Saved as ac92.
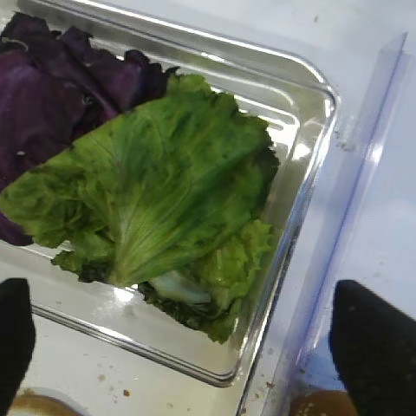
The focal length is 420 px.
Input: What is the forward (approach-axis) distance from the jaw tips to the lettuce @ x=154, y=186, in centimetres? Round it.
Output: Approx. 8 centimeters
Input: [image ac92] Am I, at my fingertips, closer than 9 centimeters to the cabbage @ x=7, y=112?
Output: No
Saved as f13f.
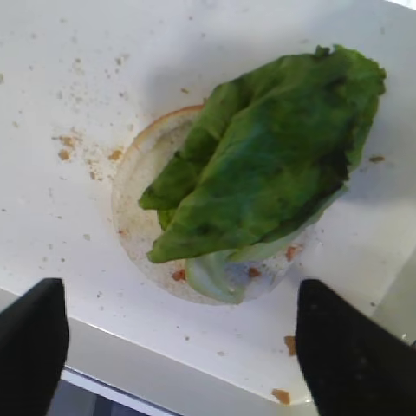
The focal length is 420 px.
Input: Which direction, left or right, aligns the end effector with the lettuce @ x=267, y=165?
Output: Right
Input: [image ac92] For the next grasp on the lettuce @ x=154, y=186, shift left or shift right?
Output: Left
